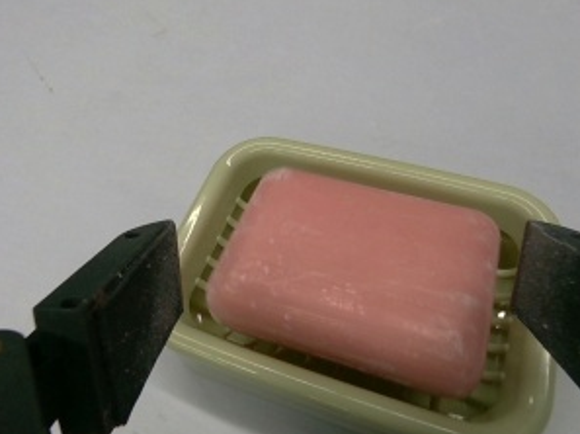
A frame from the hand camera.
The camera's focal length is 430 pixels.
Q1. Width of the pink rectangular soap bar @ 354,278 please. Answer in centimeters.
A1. Somewhere near 5 centimeters.

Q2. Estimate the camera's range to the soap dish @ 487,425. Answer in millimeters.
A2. Roughly 107 millimeters.

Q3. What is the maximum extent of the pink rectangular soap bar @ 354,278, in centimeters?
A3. 8 centimeters end to end.

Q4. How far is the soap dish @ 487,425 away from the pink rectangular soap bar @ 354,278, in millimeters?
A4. The distance is about 50 millimeters.

